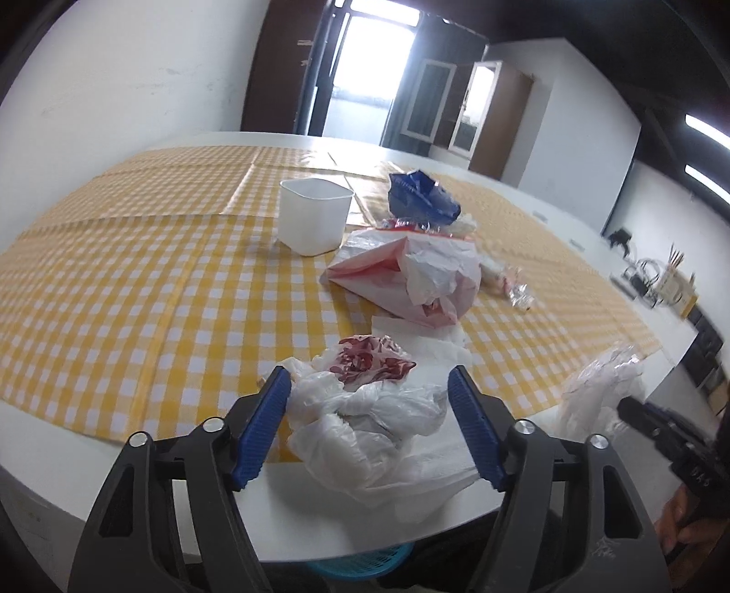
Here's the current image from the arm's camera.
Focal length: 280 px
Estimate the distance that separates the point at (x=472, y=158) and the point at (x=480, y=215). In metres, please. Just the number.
2.10
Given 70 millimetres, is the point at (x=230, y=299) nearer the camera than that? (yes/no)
No
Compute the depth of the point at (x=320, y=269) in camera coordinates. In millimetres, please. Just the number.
241
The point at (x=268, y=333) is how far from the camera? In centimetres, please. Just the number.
17
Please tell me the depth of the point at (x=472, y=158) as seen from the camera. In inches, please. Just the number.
85
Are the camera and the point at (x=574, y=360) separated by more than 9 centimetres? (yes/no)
Yes
